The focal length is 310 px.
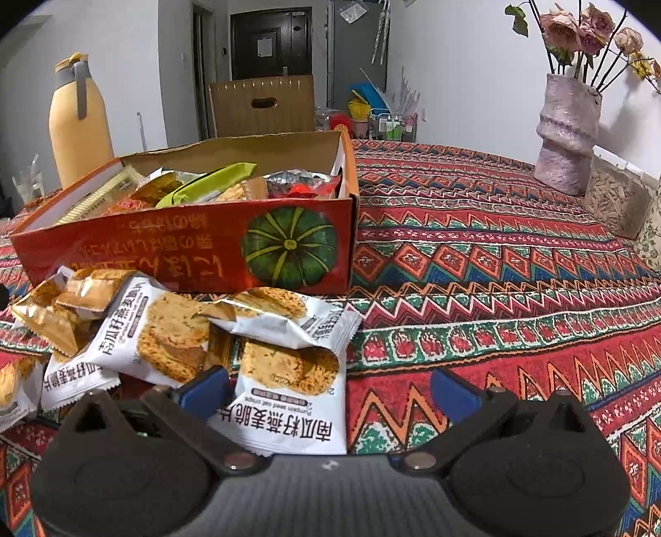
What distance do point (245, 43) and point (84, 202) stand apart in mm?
4824

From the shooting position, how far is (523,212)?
34.1 centimetres

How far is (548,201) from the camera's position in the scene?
39.3 centimetres

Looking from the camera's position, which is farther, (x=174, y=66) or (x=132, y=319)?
(x=174, y=66)

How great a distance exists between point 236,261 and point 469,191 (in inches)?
13.16

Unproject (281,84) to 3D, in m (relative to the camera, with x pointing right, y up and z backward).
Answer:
(-0.190, 0.809, -0.946)

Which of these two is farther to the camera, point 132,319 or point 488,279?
point 488,279

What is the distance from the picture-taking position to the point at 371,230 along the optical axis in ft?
0.91

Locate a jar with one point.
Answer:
[614, 194]

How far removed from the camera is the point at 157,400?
0.246ft

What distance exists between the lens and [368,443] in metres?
0.13

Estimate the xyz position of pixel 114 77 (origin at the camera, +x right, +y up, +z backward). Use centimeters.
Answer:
(-194.6, 198.0, -166.6)

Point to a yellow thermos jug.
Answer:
(79, 119)

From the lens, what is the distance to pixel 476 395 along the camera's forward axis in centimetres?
9.2

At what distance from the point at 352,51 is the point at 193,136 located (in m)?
1.89

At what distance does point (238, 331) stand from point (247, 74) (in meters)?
4.92

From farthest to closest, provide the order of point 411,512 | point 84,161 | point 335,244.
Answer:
point 84,161 > point 335,244 > point 411,512

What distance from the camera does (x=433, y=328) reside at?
0.601 feet

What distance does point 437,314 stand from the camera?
0.19 metres

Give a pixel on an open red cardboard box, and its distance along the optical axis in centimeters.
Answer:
[173,243], 17.5 centimeters
